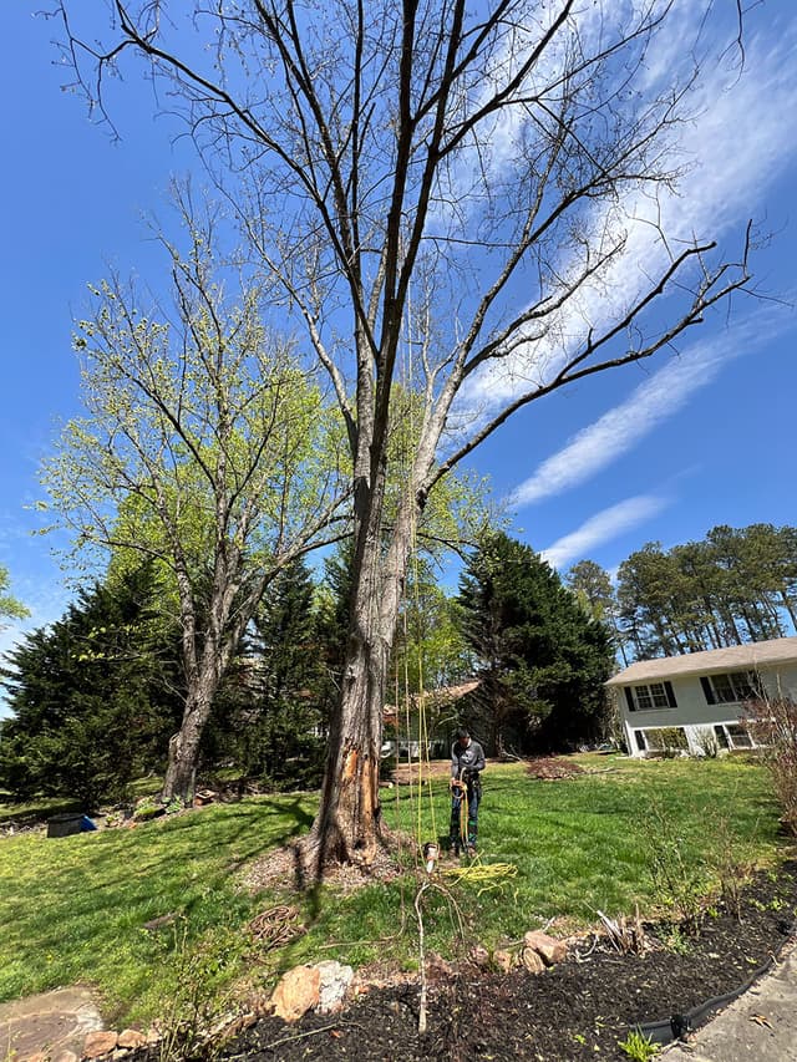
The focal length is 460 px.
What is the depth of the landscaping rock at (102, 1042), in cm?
226.2
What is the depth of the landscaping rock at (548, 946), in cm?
280.5
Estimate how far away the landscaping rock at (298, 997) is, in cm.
246.9
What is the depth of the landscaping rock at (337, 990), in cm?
261.7
